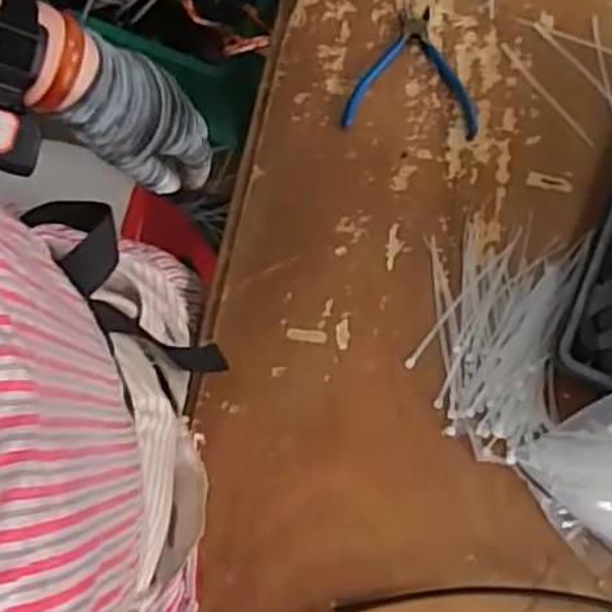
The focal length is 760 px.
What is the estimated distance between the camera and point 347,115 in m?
0.700

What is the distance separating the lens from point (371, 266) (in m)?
0.664

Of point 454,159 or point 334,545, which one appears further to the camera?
point 454,159

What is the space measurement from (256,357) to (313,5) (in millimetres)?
355

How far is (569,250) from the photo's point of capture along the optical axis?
0.653 meters

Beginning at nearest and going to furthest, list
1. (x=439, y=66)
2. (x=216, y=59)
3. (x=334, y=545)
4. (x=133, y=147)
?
(x=133, y=147)
(x=334, y=545)
(x=439, y=66)
(x=216, y=59)

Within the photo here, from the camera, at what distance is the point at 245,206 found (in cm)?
68.6

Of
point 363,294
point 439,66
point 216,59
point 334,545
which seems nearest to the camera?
point 334,545

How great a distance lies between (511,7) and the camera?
29.07 inches

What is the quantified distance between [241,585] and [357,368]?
19.1 centimetres

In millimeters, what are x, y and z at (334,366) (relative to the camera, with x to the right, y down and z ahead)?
(24, 50, 636)

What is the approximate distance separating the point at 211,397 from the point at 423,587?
22.4 cm

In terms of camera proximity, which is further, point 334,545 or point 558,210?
point 558,210

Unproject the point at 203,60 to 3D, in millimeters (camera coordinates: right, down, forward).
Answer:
(-148, -357, 1117)

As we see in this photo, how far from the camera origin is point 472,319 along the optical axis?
640mm

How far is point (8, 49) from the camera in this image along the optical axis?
1.423ft

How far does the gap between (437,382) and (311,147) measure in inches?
9.60

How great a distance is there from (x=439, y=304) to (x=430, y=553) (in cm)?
20.2

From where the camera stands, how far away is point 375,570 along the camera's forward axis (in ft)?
1.906

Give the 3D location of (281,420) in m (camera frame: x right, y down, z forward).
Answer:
(-0.020, 0.093, 0.624)

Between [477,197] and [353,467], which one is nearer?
[353,467]

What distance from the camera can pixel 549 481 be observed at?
1.901ft

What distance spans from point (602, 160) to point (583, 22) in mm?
148
